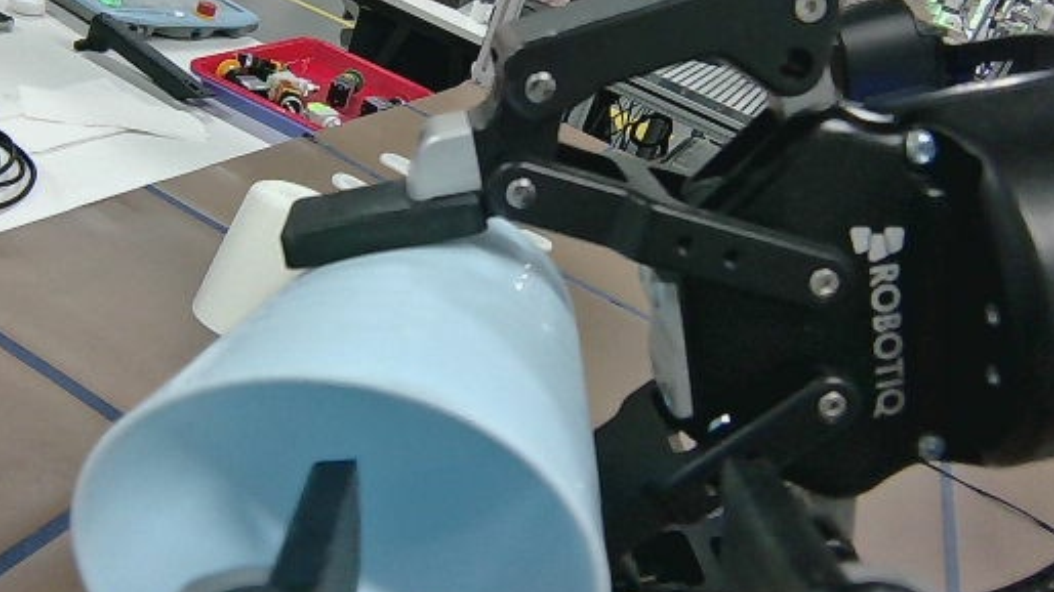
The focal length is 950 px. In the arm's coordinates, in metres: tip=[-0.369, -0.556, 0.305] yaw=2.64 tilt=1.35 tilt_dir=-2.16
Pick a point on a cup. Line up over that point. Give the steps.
Cup: pixel (446, 386)
Going straight down, the gripper lands at: (554, 504)
Offset right in the image ≈ -0.028 m
Offset up in the image ≈ -0.020 m (measured in the arm's xy plane; from this camera angle, the point appears above the landing spot)
Image right, in the arm's axes = (cos(yaw), sin(yaw)) = (cos(2.64), sin(2.64)) = (-0.877, 0.481)
Image up, in the arm's axes = (-sin(yaw), cos(yaw)) = (-0.481, -0.877)
Move = offset right × image right + offset up × image up = -0.028 × (-0.877, 0.481) + (-0.020) × (-0.481, -0.877) = (0.034, 0.004) m
Target = tip + move = (-0.369, -0.556) + (0.034, 0.004) = (-0.335, -0.552) m
Distance to move = √(0.034² + 0.004²) = 0.034 m
Lined up already (within 0.02 m)? 0.034 ≥ 0.02, so no
